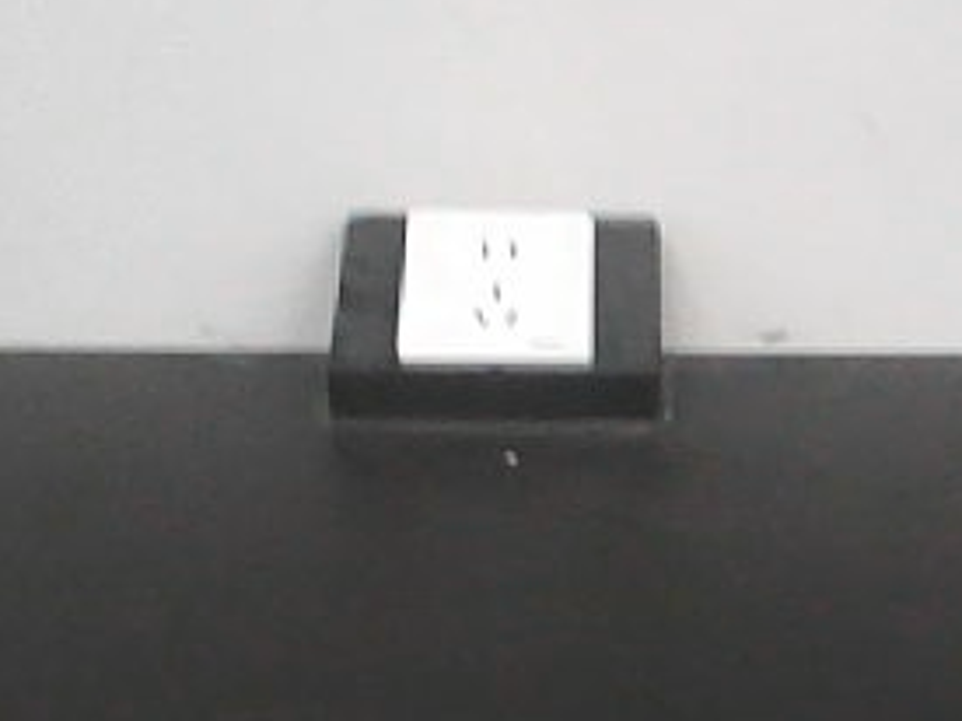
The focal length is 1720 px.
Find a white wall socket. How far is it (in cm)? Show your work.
Location: (498, 281)
Opposite edges: (400, 288), (592, 288)
Apparent span = 592 − 400 = 192 px
Physical span ≈ 8.6 cm
Distance from the camera = focal length × physical span / apparent span = 1720 × 8.6 / 192 = 77.0 cm
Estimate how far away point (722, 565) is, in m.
0.65
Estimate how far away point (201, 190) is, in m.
0.80
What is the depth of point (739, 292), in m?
0.83
